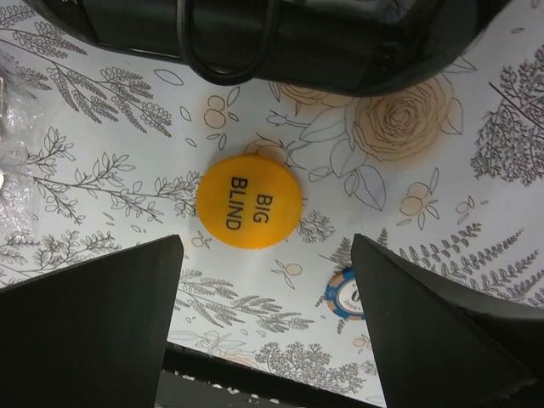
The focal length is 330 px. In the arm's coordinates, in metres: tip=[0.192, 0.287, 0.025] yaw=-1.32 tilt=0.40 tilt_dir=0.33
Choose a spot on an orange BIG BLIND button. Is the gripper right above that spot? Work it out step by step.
Orange BIG BLIND button: pixel (248, 195)
Going straight down, the gripper lands at: (266, 231)
Offset right in the image ≈ -0.007 m
Offset up in the image ≈ 0.019 m
Image right, in the arm's axes = (cos(yaw), sin(yaw)) = (cos(-1.32), sin(-1.32)) = (0.248, -0.969)
Image up, in the arm's axes = (-sin(yaw), cos(yaw)) = (0.969, 0.248)
Move = offset right × image right + offset up × image up = -0.007 × (0.248, -0.969) + 0.019 × (0.969, 0.248) = (0.017, 0.011) m
Goal = tip + move = (0.192, 0.287) + (0.017, 0.011) = (0.209, 0.298) m
Length of the move = √(0.017² + 0.011²) = 0.02025 m
Lined up (within 0.02 m)? 0.02025 ≥ 0.02, so no
